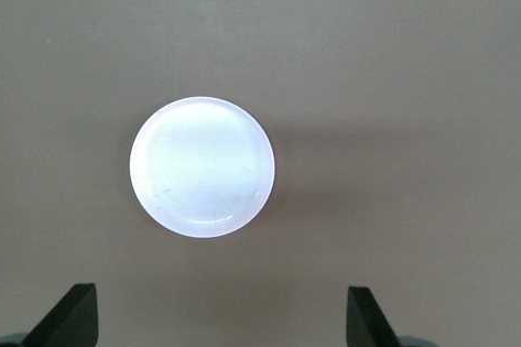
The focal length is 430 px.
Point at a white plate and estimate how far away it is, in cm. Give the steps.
Location: (201, 164)
Endpoints: (130, 167), (273, 167)
Apparent span = 273 - 130 = 143 px
Actual span: about 18.5 cm
Depth = focal length * actual span / apparent span = 430 * 18.5 / 143 = 55.6 cm
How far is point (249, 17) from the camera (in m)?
0.533
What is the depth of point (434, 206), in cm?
57.4
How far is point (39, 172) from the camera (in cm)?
56.4
